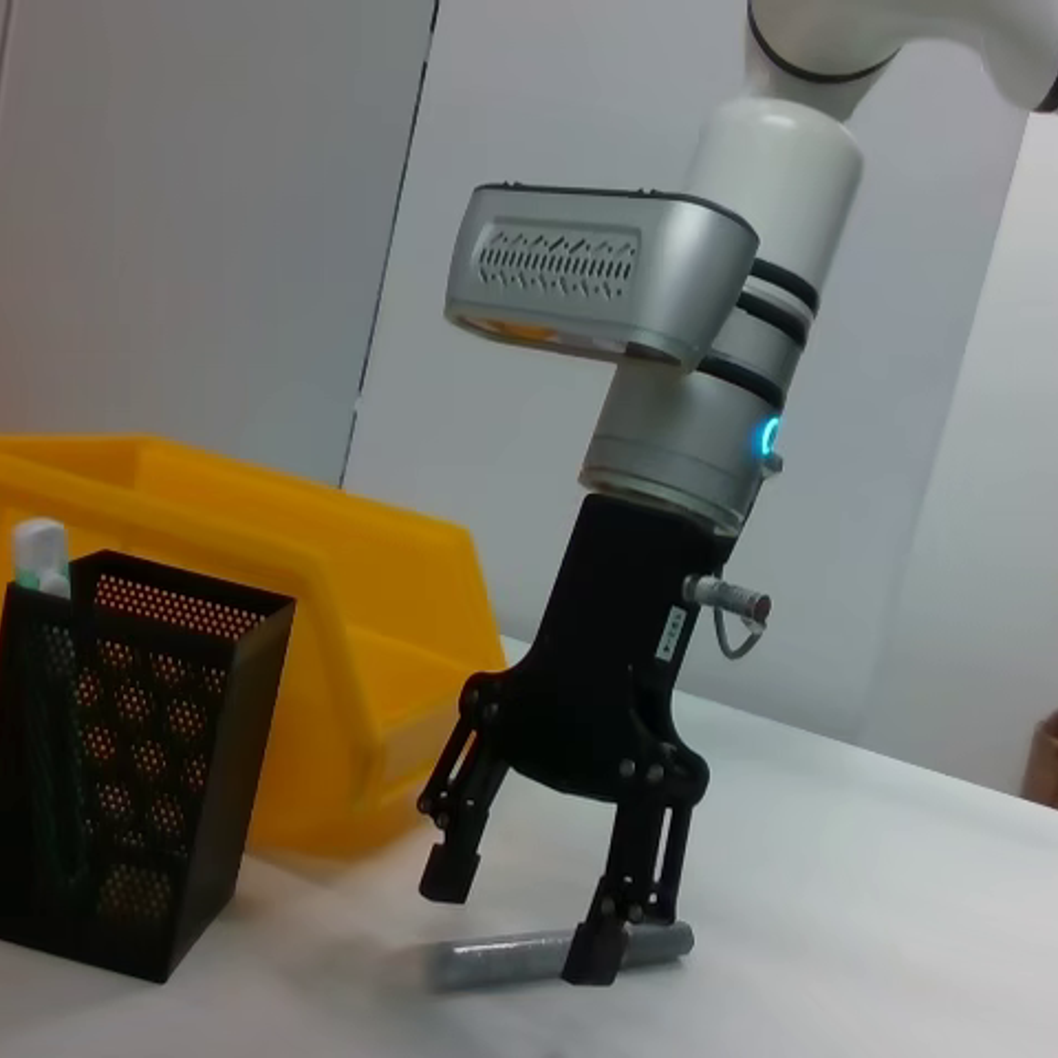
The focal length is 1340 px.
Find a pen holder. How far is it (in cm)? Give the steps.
Position in the image: (131, 693)
Opposite edges: (74, 956), (158, 564)
Size in pixels = sqrt((158 - 74)^2 + (956 - 564)^2) = 401 px
Actual size ≈ 13.2 cm
Distance from the camera = focal length * actual size / size in pixels = 1340 * 13.2 / 401 = 44.1 cm
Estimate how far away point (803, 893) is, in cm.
60.4
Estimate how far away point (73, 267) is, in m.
0.682
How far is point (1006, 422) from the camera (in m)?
2.962
